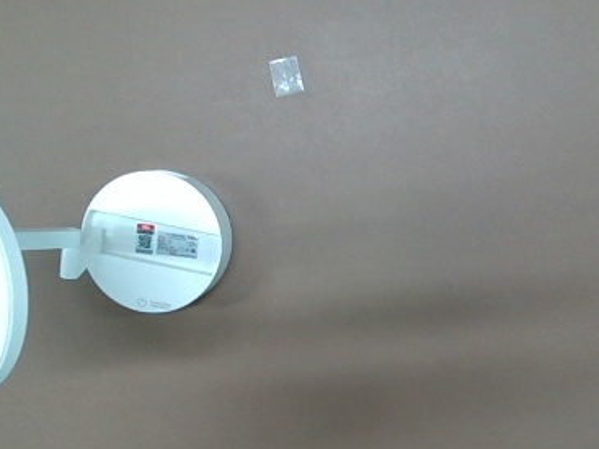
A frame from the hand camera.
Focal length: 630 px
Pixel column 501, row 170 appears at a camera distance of 20.5 inches.
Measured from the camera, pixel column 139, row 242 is 21.1 inches away.
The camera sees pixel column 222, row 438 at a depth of 22.4 inches.
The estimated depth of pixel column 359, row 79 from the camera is 20.9 inches.
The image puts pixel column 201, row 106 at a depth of 21.6 inches.
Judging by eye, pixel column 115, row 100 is 21.9 inches from the camera.
